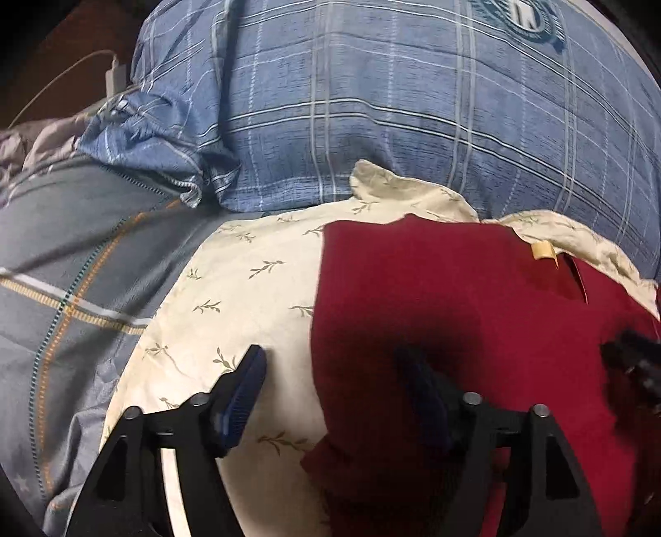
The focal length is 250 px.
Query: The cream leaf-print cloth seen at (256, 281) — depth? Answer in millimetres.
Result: 177
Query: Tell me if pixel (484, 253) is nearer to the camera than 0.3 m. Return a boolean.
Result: True
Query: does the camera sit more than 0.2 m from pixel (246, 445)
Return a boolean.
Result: False
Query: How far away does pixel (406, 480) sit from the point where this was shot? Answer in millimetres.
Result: 80
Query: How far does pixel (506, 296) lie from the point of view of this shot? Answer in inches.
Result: 5.5
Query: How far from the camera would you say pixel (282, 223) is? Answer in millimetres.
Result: 231
